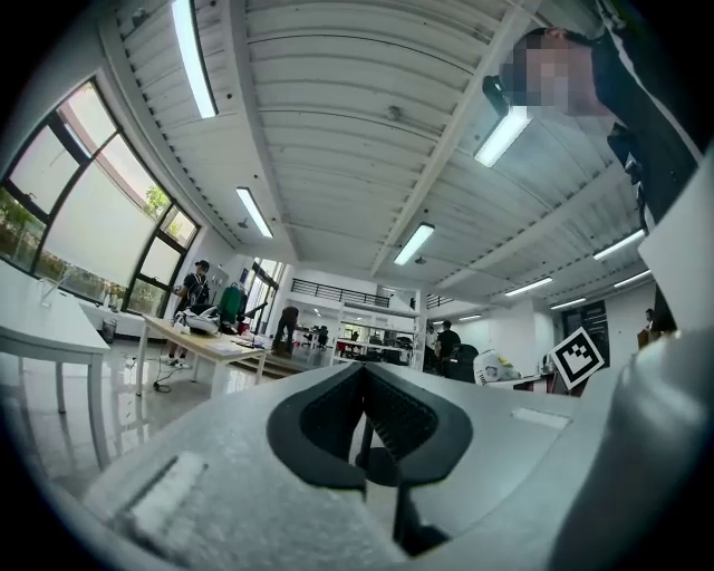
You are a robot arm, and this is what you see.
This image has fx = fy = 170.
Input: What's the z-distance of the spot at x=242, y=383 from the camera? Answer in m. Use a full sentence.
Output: Seen from the camera, the spot at x=242, y=383 lies at a depth of 2.03 meters.
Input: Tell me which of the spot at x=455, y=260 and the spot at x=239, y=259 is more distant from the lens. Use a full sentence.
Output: Between the spot at x=239, y=259 and the spot at x=455, y=260, the one that lies farther from the camera is the spot at x=239, y=259.
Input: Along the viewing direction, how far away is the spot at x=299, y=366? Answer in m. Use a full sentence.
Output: Looking through the camera, the spot at x=299, y=366 is about 3.24 meters away.
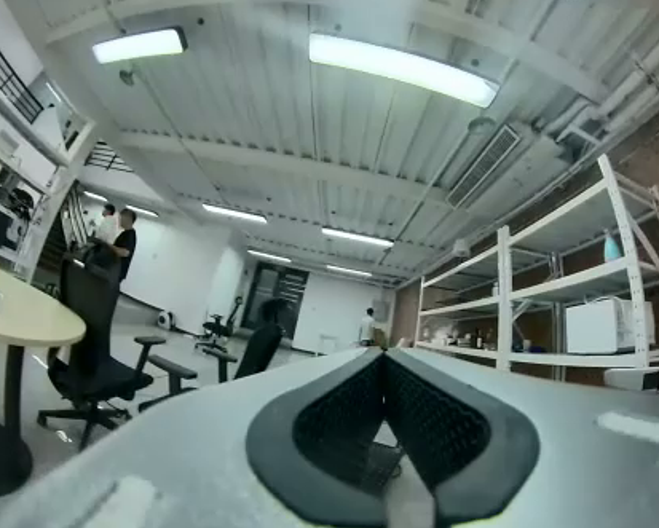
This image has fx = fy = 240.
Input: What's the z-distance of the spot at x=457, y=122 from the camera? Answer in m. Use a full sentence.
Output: Seen from the camera, the spot at x=457, y=122 lies at a depth of 1.66 meters.
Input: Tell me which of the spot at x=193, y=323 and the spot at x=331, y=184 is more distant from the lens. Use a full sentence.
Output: Between the spot at x=331, y=184 and the spot at x=193, y=323, the one that lies farther from the camera is the spot at x=193, y=323.
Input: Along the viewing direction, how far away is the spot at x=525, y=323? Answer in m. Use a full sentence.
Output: Looking through the camera, the spot at x=525, y=323 is about 1.81 meters away.
